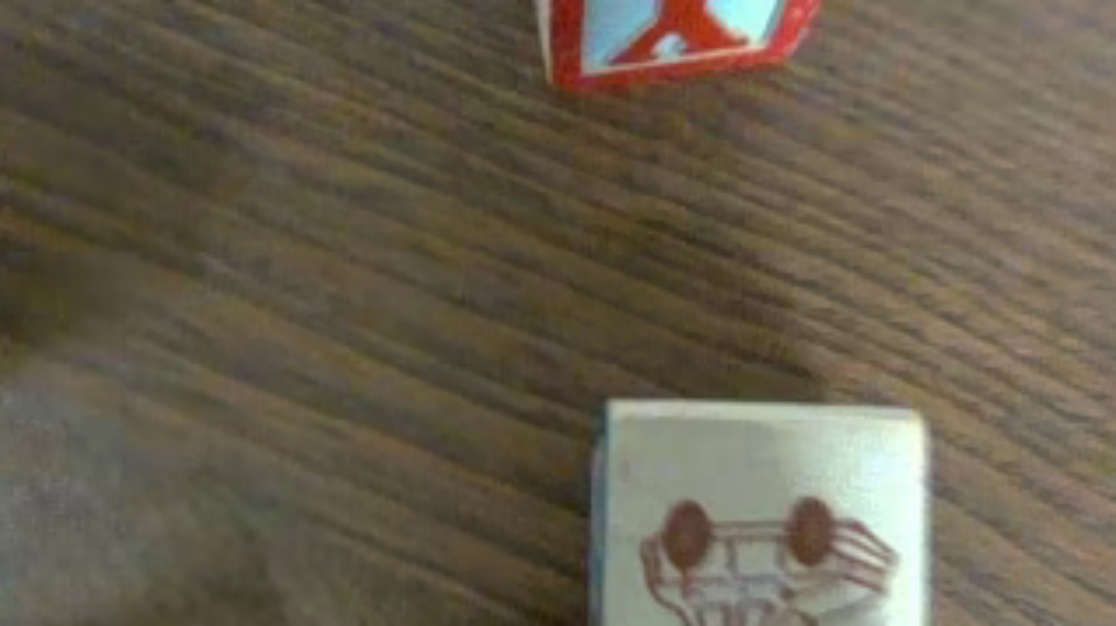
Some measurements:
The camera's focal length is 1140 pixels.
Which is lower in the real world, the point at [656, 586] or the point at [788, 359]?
The point at [788, 359]
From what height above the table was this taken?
14 cm
